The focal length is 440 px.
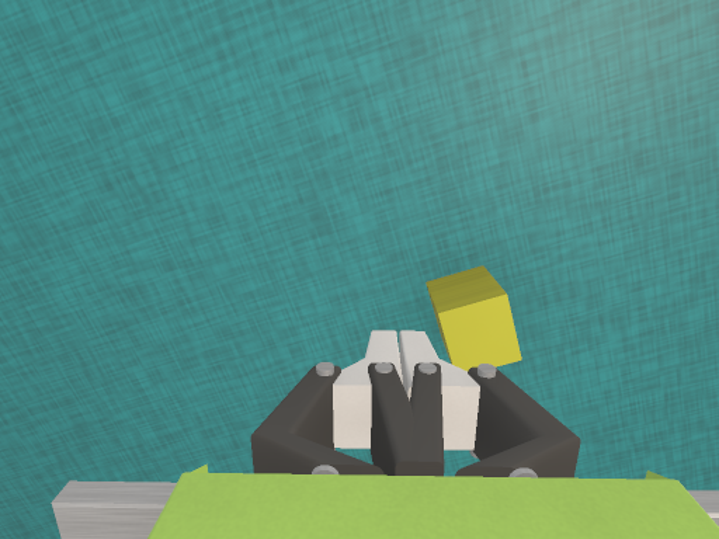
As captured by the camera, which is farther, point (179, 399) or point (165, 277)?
point (179, 399)

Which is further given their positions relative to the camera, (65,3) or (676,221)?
(676,221)

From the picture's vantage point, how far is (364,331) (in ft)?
0.65

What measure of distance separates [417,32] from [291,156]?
65 mm

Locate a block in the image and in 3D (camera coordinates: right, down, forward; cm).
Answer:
[473, 319], at (4.2, 1.8, 16.0)

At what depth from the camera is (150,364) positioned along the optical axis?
20.4 cm

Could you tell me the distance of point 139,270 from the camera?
0.19 metres

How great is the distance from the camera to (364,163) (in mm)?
174

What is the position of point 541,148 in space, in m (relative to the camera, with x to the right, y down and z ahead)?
(0.071, -0.048, 0.172)

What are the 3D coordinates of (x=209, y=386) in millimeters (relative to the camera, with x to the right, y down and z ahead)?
(-71, 56, 208)

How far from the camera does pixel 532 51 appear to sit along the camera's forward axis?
0.527ft

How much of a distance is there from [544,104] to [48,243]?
20.9 cm

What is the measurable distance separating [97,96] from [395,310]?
146mm

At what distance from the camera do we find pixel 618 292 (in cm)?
19.1

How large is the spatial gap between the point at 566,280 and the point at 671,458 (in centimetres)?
11.7

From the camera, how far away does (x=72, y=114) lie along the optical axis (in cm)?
16.8

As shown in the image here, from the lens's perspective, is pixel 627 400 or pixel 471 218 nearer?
pixel 471 218

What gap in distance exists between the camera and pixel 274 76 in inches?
6.45
